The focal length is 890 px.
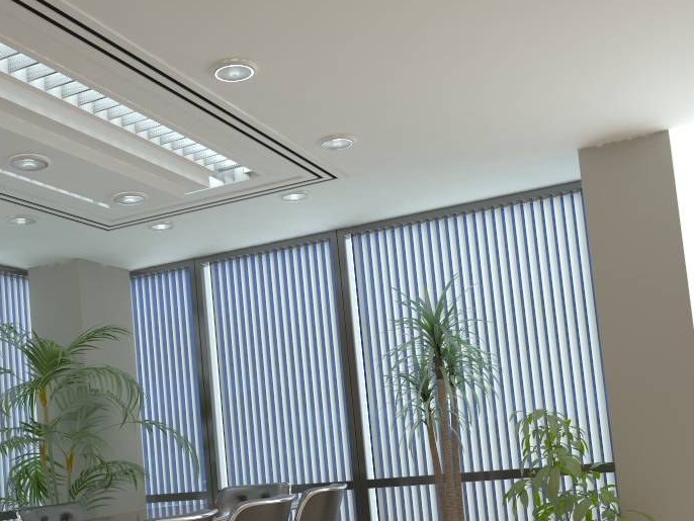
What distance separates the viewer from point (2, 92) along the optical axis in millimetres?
4437

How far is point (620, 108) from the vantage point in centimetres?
587

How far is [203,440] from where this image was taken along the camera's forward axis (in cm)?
836

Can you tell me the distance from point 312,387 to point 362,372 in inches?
20.6

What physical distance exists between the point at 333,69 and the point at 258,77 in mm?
392

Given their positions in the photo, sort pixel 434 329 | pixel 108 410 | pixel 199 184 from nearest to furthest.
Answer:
pixel 199 184 → pixel 434 329 → pixel 108 410

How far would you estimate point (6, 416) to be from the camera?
286 inches

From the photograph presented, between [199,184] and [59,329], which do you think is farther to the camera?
[59,329]

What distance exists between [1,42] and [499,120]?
3.06 m

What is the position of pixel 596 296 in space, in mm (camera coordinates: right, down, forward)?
(1745, 264, 6377)

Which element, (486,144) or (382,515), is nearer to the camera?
(486,144)

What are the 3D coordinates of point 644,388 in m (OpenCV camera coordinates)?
(2.03, 0.88, 6.15)

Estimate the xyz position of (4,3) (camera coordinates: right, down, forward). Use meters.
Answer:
(-1.41, -1.05, 3.76)

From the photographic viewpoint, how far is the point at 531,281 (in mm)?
7577

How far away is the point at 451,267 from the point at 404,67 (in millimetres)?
3230

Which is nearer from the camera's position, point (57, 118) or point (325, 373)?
point (57, 118)

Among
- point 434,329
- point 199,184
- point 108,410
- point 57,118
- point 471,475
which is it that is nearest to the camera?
point 57,118

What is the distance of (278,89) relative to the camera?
4972 millimetres

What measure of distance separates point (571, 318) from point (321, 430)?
7.98ft

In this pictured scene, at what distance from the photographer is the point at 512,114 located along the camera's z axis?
5761 mm

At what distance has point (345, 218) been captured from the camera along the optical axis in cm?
780

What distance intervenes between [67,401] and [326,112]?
4.19 m

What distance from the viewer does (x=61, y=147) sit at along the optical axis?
4983 millimetres
